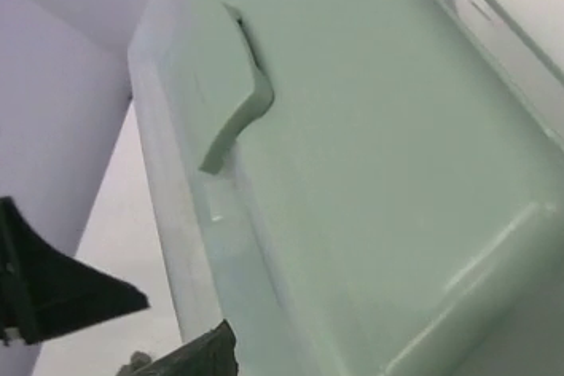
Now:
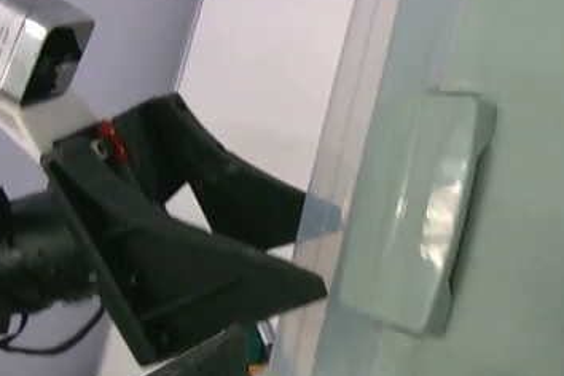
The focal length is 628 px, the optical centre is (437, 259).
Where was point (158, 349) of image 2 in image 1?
moved
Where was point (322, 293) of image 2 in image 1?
moved
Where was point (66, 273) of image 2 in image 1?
moved
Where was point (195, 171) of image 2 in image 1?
moved
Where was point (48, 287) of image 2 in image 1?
moved
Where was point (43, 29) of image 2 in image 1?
moved
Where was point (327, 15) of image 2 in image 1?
hidden
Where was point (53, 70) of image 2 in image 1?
moved
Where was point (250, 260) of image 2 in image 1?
moved
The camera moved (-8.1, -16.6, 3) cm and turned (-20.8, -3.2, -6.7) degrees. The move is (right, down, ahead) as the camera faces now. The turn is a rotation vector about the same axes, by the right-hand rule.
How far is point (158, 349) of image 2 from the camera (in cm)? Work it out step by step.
Same point in image 1: it moved, so can't triangulate
Estimated depth ≈ 26.7 cm
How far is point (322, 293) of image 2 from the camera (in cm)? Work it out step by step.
Same point in image 1: it moved, so can't triangulate
Estimated depth ≈ 27.9 cm
